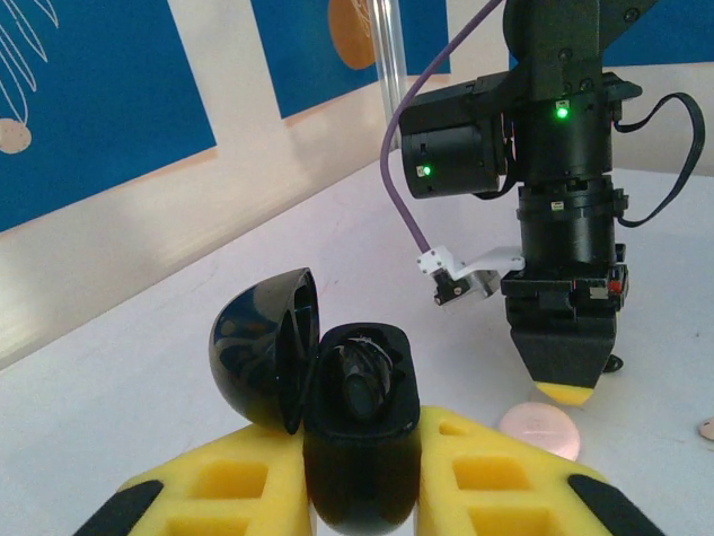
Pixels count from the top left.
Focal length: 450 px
How far is it from the open black charging case near (360, 437) over to point (143, 416)? I need it in cm. A rough figure will do. -> 38
The open black charging case near (360, 437): less than 10 centimeters from camera? Write 1 for yes and 0 for no. -> 1
i need the depth for point (177, 483)
I need it in cm. A rough figure will do. -> 6
Is point (151, 246) less than 40 centimeters away from where the picture was taken? Write 1 for yes and 0 for no. -> 0
Say whether point (276, 446) sits closer to the lens than point (649, 300) does. Write 1 for yes and 0 for no. -> 1
